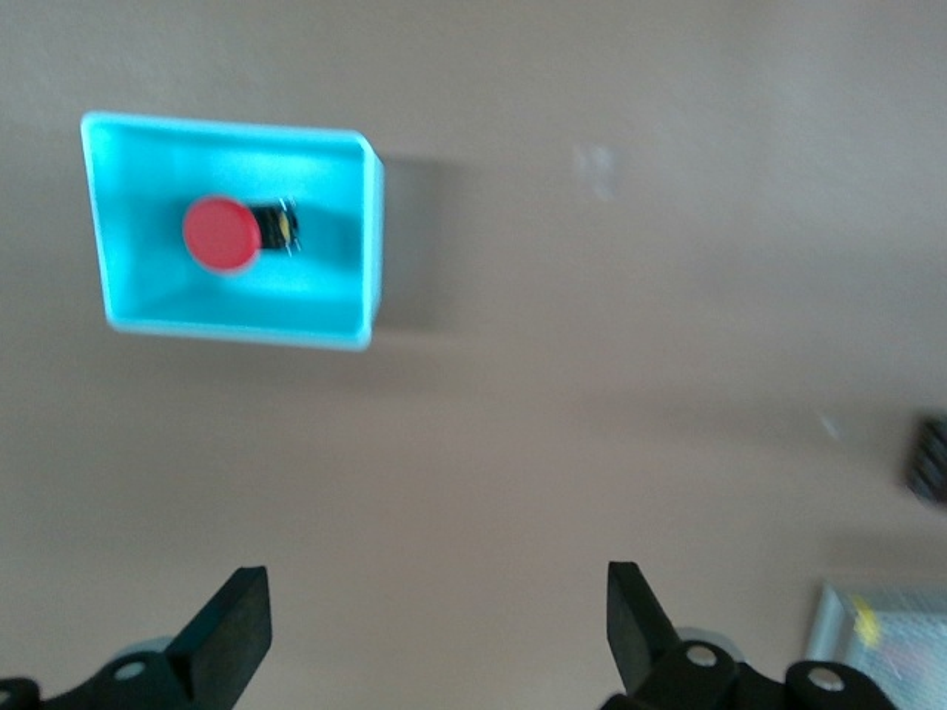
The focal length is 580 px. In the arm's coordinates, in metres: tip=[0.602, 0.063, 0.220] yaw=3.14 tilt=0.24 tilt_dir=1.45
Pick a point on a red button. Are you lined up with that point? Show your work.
Red button: pixel (224, 234)
Where the gripper would land: (471, 345)
Gap right in the image: about -0.117 m
Gap up in the image: about 0.084 m
Image right, in the arm's axes = (cos(yaw), sin(yaw)) = (cos(3.14), sin(3.14)) = (-1.000, 0.002)
Image up, in the arm's axes = (-sin(yaw), cos(yaw)) = (-0.002, -1.000)
Move = gap right * image right + gap up * image up = -0.117 * (-1.000, 0.002) + 0.084 * (-0.002, -1.000) = (0.117, -0.084) m
Goal = tip + move = (0.602, 0.063) + (0.117, -0.084) = (0.719, -0.021) m
Length of the move = sqrt(0.117^2 + (-0.084)^2) = 0.144 m
Lined up (within 0.02 m)? 0.144 >= 0.02, so no
